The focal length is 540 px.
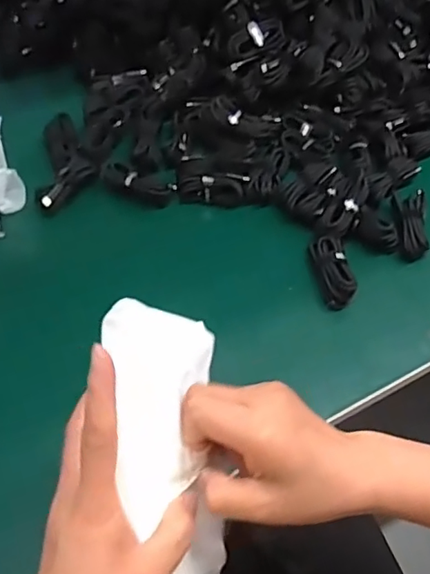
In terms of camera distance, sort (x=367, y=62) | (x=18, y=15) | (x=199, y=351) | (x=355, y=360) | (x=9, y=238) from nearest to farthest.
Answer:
(x=199, y=351) < (x=355, y=360) < (x=9, y=238) < (x=367, y=62) < (x=18, y=15)

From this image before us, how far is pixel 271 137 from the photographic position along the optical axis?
0.66 metres

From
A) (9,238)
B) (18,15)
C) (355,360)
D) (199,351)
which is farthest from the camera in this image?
(18,15)

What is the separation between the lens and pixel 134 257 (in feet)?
1.98

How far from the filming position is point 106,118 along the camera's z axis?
2.162 feet

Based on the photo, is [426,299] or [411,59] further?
[411,59]

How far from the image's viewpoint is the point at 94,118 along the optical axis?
66.7cm

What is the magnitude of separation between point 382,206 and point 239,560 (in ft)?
1.30

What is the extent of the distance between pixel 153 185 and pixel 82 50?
0.23 metres

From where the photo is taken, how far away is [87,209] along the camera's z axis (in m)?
0.62

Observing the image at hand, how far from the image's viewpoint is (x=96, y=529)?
278 millimetres

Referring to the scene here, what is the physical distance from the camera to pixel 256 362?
1.826ft

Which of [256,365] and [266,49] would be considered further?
[266,49]

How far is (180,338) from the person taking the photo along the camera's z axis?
0.34 metres

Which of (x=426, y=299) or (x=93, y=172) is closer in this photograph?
(x=426, y=299)

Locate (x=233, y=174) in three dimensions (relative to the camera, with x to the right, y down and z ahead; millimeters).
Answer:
(22, -126, 609)

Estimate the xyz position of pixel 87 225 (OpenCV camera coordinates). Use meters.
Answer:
(-0.139, -0.068, 0.618)

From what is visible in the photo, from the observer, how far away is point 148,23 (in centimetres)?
71.0

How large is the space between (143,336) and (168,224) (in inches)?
12.12

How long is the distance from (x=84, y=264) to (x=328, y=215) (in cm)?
26.5

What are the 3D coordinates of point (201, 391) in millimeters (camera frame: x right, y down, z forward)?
(-7, 63, 327)

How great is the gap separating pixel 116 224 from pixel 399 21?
1.427 ft

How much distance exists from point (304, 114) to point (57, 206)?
0.31 metres
